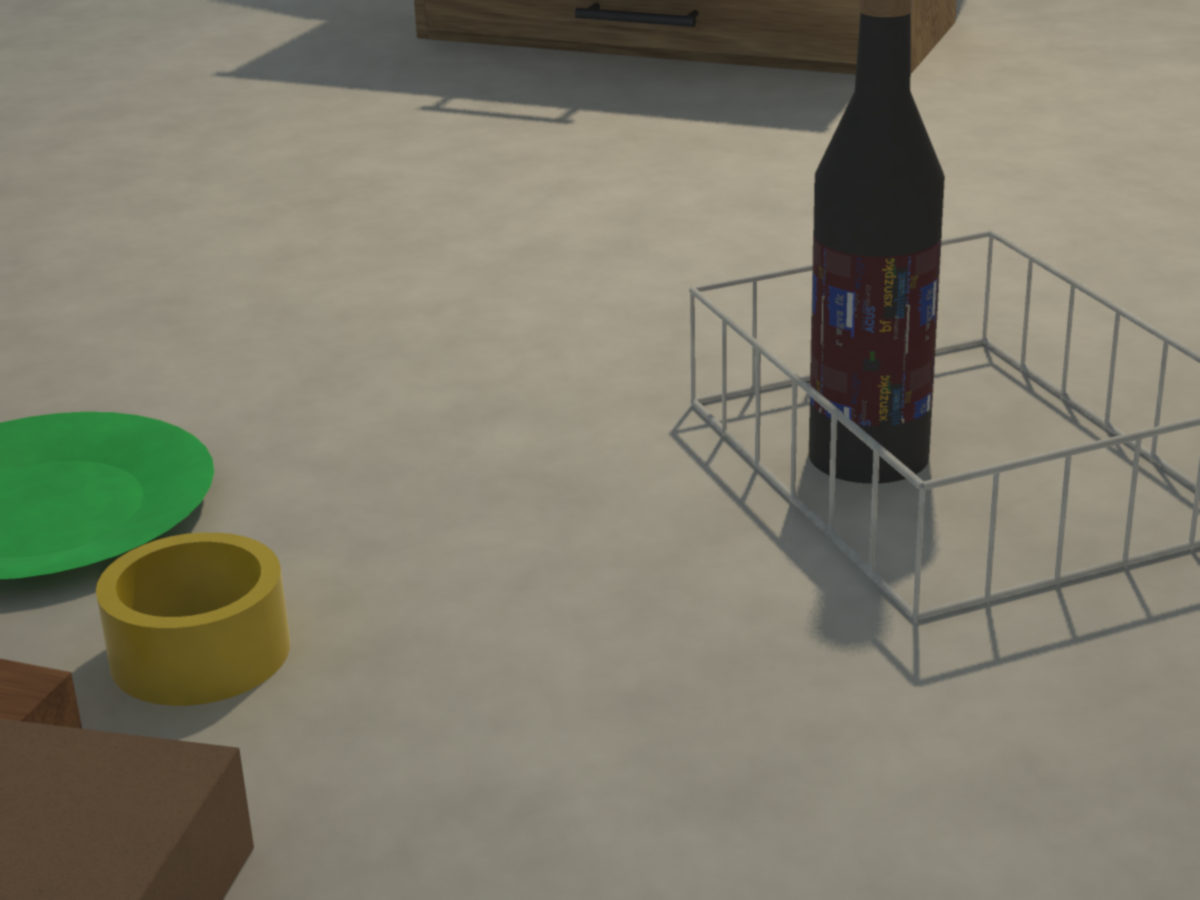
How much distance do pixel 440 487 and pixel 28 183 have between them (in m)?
0.72

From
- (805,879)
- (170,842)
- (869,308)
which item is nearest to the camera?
(170,842)

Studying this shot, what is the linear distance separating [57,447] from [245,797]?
1.449ft

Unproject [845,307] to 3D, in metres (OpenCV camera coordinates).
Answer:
(0.145, -0.084, 1.125)

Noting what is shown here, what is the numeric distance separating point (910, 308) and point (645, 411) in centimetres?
22.1

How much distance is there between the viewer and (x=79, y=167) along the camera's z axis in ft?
5.74

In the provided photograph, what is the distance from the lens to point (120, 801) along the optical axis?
82.4cm

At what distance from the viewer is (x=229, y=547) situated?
3.408 feet

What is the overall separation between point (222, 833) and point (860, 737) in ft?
1.03

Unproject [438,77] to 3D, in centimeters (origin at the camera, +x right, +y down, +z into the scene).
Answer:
(-16.7, -38.5, 196.6)

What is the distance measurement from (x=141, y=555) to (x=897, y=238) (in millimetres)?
461

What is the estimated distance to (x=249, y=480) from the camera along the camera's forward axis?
1203mm

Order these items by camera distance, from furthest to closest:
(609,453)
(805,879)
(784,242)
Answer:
1. (784,242)
2. (609,453)
3. (805,879)

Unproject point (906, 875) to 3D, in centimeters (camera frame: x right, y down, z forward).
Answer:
(13.7, 19.1, 85.3)

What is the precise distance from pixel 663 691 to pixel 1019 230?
70.0 centimetres

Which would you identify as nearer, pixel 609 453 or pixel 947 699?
pixel 947 699

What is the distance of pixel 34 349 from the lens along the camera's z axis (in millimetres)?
1392

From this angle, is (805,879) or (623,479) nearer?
(805,879)

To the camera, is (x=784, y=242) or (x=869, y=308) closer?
(x=869, y=308)

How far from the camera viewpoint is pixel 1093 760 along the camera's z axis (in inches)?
36.30

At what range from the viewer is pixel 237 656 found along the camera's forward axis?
0.98 m

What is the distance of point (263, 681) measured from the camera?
1003mm

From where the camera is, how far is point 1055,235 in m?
1.52
